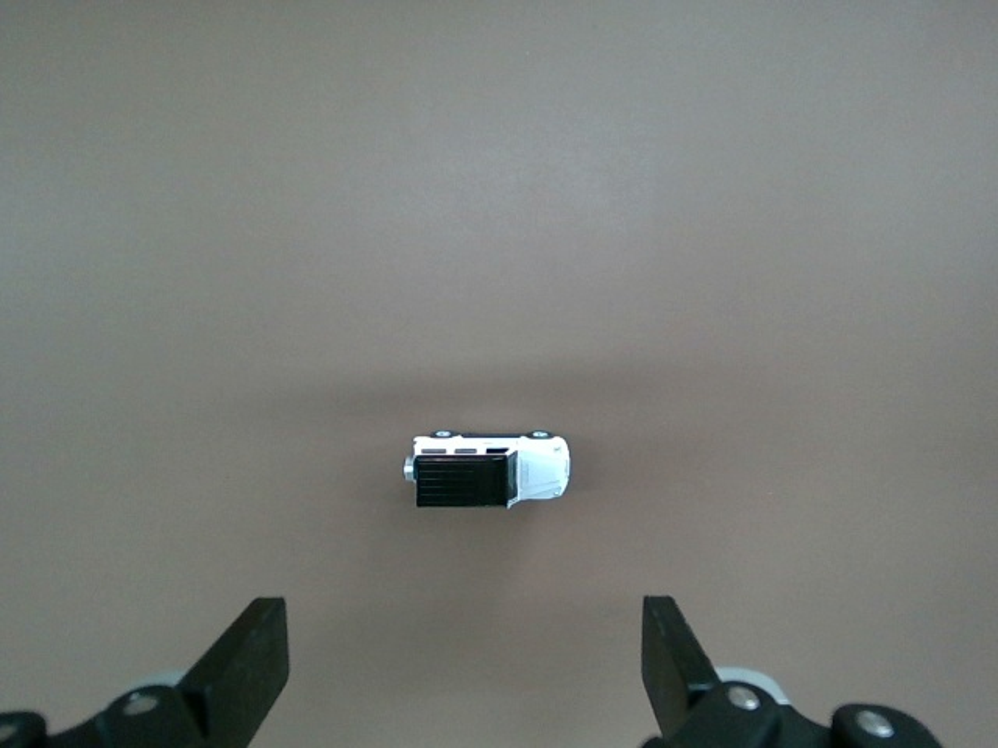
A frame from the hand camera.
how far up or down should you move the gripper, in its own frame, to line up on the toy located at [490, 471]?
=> The gripper should go 32 millimetres down.
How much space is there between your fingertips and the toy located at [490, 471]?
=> Looks like 294 millimetres.
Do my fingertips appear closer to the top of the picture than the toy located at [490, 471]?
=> No.
